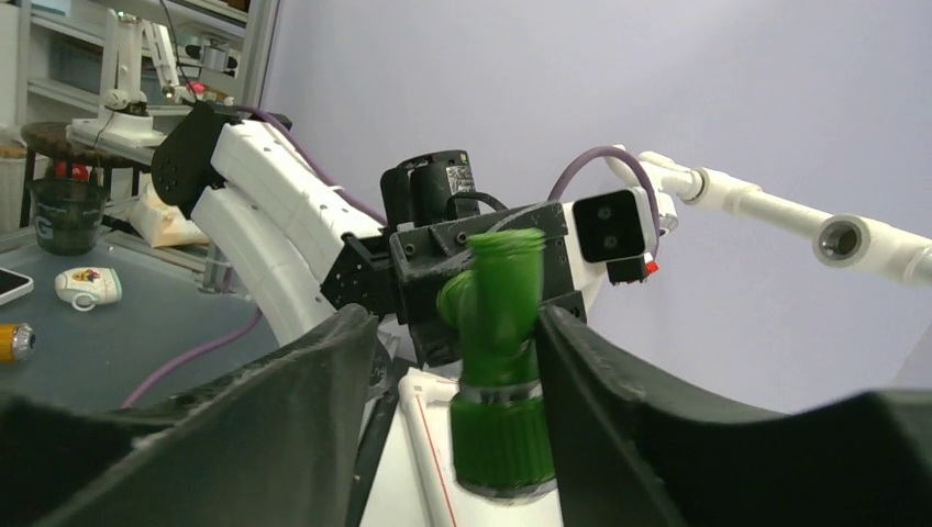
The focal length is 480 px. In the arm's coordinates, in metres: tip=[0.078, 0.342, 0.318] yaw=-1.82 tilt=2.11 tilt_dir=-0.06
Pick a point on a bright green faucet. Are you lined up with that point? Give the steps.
Bright green faucet: at (490, 299)
Where the gripper would land if it went straight down: (454, 319)
Gap right in the image ~ 0.006 m
Gap up in the image ~ -0.014 m, ignoring height (the point only appears above the landing spot because of the viewpoint)
Image right, in the arm's axes = (cos(yaw), sin(yaw)) = (cos(-1.82), sin(-1.82)) = (-0.247, -0.969)
Image up, in the arm's axes = (-sin(yaw), cos(yaw)) = (0.969, -0.247)
Move = gap right * image right + gap up * image up = 0.006 * (-0.247, -0.969) + (-0.014) * (0.969, -0.247) = (-0.015, -0.002) m
New position = tip + move = (0.078, 0.342) + (-0.015, -0.002) = (0.063, 0.340) m
Length of the move = sqrt((-0.015)**2 + (-0.002)**2) = 0.015 m
Lined up (within 0.02 m)? 0.015 < 0.02, so yes
